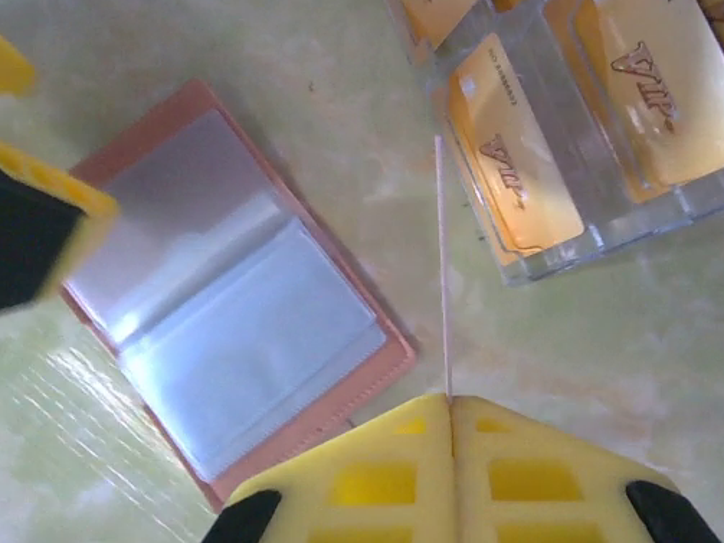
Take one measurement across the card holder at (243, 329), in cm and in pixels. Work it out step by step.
True size ≈ 10.3 cm
Edge pixels: (118, 360), (314, 220)
Size in the image = √((314 - 118)² + (360 - 220)²) = 241 px
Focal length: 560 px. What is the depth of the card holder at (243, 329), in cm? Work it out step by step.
Distance = focal length · true size / size in the image = 560 · 10.3 / 241 = 23.9 cm
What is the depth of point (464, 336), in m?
0.249
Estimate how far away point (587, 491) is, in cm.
6.3
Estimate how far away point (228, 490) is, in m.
0.233
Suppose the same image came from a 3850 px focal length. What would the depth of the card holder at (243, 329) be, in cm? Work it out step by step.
Distance = focal length · true size / size in the image = 3850 · 10.3 / 241 = 164.5 cm
